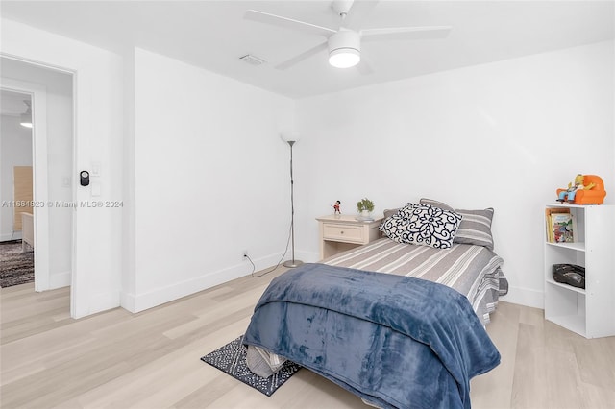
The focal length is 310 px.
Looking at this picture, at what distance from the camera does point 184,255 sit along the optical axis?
123 inches

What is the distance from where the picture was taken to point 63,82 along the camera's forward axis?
11.1 ft

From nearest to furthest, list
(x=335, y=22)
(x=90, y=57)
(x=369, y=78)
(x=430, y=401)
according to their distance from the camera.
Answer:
(x=430, y=401)
(x=335, y=22)
(x=90, y=57)
(x=369, y=78)

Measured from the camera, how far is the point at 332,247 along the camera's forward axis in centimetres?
387

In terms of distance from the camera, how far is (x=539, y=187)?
110 inches

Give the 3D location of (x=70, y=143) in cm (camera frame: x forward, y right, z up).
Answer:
(357, -277, 71)

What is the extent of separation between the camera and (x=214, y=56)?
2.89m

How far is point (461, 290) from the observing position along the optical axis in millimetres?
1756

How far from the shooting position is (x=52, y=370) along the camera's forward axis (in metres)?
1.93

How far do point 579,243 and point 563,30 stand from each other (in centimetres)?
168

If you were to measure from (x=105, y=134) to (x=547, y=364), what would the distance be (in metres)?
3.86

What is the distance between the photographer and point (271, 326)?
180 cm

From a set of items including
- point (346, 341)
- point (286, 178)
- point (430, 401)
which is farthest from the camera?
point (286, 178)

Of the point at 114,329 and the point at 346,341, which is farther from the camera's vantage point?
the point at 114,329

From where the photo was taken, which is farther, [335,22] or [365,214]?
[365,214]

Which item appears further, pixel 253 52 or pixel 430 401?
pixel 253 52

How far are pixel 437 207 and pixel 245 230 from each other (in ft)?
7.32

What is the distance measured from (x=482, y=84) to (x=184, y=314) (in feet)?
11.8

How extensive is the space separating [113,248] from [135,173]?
0.77m

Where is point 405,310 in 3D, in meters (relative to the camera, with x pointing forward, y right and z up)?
(1.41, 0.45, -0.49)

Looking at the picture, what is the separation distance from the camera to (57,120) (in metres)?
3.42

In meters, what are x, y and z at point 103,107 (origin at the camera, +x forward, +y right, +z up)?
(2.79, -1.86, 0.89)

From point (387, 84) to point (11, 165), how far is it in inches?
295
